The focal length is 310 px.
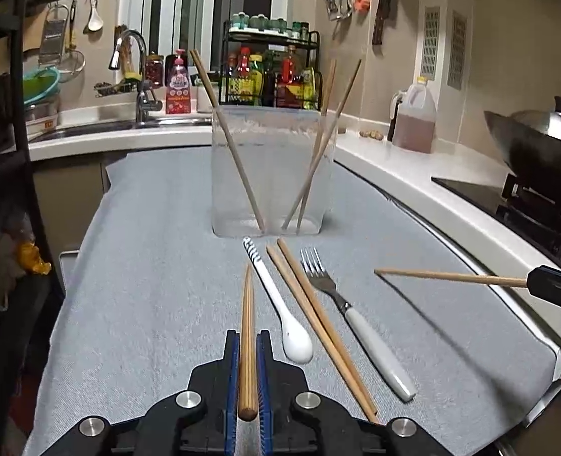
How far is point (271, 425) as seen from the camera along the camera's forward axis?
67 mm

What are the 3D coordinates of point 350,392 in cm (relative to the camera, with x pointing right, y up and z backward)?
(5.2, -11.4, -19.4)

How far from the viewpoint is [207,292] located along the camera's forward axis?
278mm

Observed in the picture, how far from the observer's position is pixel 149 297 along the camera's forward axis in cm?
25.9

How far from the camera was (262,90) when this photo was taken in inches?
47.71

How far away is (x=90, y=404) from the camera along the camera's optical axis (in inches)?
5.91

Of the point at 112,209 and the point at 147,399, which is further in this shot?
the point at 112,209

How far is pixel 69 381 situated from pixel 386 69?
1162 millimetres

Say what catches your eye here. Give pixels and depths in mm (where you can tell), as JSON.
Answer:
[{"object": "white-handled fork", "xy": [355, 327], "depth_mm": 249}, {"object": "wooden chopstick", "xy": [247, 317]}, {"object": "sink", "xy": [132, 125]}, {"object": "clear plastic container", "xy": [271, 170]}, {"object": "white spoon", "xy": [284, 317], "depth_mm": 245}, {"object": "grey mat", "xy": [148, 287], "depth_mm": 271}]

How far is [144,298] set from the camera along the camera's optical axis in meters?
0.256

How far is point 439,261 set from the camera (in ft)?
1.244

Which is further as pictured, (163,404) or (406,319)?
(406,319)

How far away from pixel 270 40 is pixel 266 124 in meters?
1.051

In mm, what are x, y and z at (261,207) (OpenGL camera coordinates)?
(-23, 25, -378)

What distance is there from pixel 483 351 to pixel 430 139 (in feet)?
2.805

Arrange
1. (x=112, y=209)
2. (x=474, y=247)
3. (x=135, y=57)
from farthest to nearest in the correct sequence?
(x=135, y=57)
(x=112, y=209)
(x=474, y=247)

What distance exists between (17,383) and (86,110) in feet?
3.671

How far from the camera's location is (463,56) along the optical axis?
85.2 centimetres
